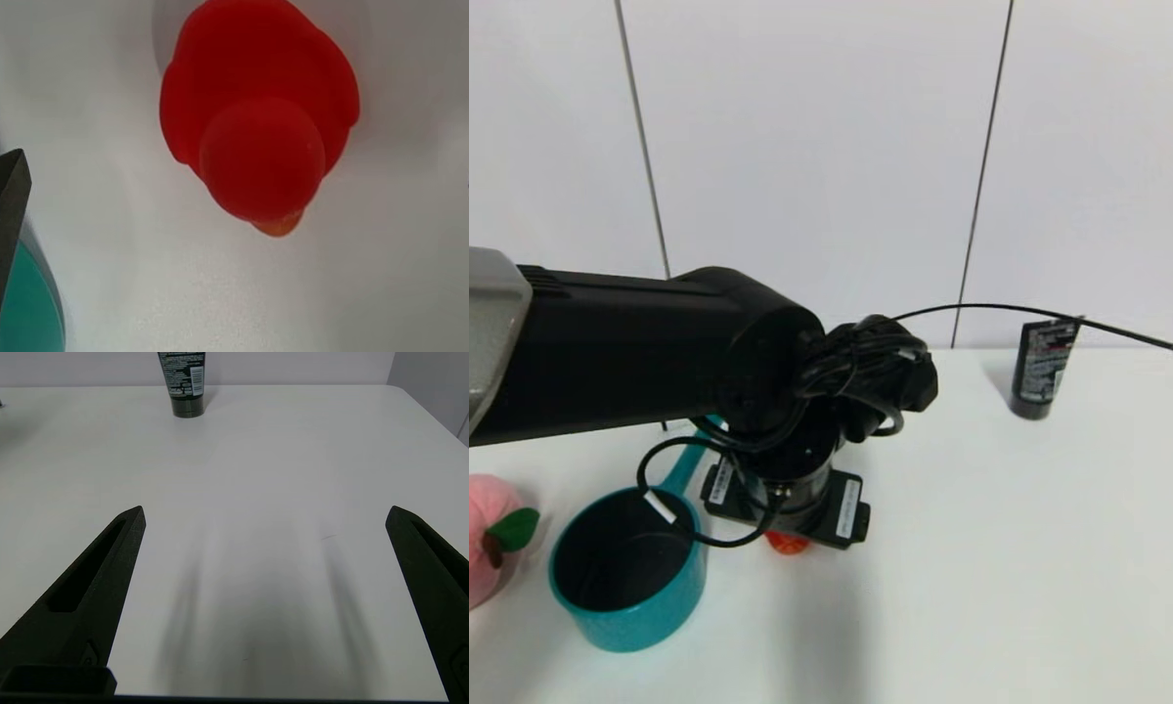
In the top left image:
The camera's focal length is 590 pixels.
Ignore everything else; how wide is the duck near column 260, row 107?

I'd put it at 4.5 centimetres.

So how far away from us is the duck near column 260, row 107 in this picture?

The camera is 12.2 centimetres from the duck near column 260, row 107.

